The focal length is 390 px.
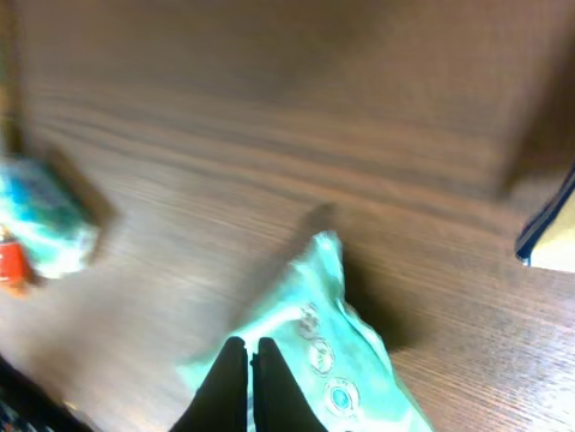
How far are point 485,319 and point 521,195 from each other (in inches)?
1.93

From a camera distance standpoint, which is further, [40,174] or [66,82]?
[40,174]

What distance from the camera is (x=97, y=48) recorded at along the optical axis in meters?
0.198

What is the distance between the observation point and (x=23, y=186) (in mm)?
240

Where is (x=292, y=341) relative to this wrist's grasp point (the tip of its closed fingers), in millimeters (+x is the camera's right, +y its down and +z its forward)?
(12, 16, 64)

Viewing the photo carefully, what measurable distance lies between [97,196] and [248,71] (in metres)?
0.142

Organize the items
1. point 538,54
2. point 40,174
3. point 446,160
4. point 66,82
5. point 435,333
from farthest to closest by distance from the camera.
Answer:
1. point 40,174
2. point 66,82
3. point 435,333
4. point 446,160
5. point 538,54

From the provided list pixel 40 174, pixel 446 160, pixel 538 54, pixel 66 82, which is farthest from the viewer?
pixel 40 174

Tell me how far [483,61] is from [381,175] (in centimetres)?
4.8

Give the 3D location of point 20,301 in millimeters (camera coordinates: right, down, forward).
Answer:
(-270, 87, 366)

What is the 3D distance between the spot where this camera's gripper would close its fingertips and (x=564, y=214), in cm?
8.7

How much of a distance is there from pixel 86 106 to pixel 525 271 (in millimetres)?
229

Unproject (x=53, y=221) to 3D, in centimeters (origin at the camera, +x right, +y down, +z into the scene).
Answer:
(-15.1, 0.3, 23.6)

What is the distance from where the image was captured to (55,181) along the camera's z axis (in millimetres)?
255

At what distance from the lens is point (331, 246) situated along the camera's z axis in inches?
6.03

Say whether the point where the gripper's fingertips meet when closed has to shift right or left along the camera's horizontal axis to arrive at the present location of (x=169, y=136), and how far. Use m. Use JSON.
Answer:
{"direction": "left", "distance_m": 0.051}

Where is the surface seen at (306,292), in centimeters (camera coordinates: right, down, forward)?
(0.7, 3.0, 15.5)

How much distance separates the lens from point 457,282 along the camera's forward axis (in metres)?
0.151

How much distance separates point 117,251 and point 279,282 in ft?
0.410

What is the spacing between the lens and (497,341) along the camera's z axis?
0.497ft

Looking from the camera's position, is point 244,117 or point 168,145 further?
point 168,145

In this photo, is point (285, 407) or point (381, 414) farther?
point (381, 414)

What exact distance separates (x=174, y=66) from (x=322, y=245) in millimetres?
108

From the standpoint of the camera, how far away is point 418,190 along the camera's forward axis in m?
0.146

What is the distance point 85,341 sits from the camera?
0.322 meters

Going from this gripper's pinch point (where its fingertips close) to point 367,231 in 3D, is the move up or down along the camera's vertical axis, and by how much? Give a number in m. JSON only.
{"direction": "up", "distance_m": 0.028}

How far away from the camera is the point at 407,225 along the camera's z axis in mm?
152
